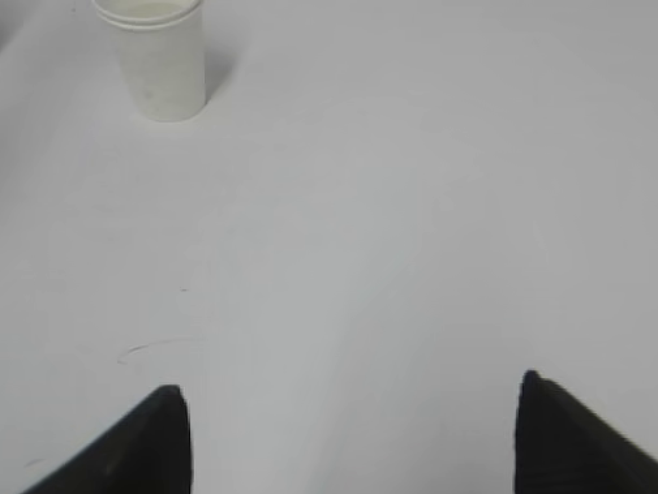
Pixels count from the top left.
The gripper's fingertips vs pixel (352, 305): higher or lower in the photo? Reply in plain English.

In the photo, the gripper's fingertips appear lower than pixel (352, 305).

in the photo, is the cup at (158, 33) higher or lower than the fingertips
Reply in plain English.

In the photo, the cup at (158, 33) appears higher than the fingertips.

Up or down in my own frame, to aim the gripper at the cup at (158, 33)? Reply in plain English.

For pointing at the cup at (158, 33), the required vertical shift in the gripper's own frame is up.

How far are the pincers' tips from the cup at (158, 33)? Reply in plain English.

The cup at (158, 33) lies roughly 374 millimetres from the fingertips.

